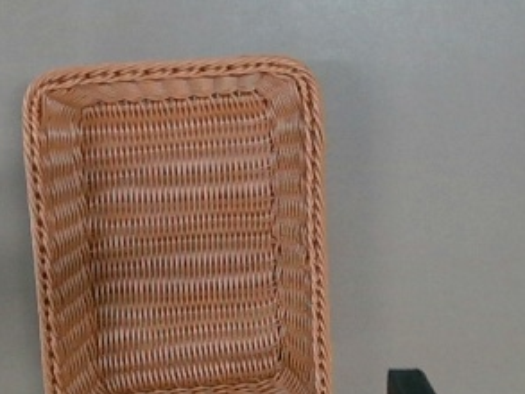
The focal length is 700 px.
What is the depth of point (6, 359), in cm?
64.7
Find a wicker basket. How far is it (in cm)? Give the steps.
Position in the image: (176, 172)
Opposite edges: (38, 266), (325, 251)
Size in the image = sqrt((325 - 38)**2 + (266 - 251)**2) = 287 px
Physical size ~ 24.0 cm
Depth = focal length * physical size / size in the image = 700 * 24.0 / 287 = 58.5 cm
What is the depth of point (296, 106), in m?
0.585
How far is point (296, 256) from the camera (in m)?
0.608
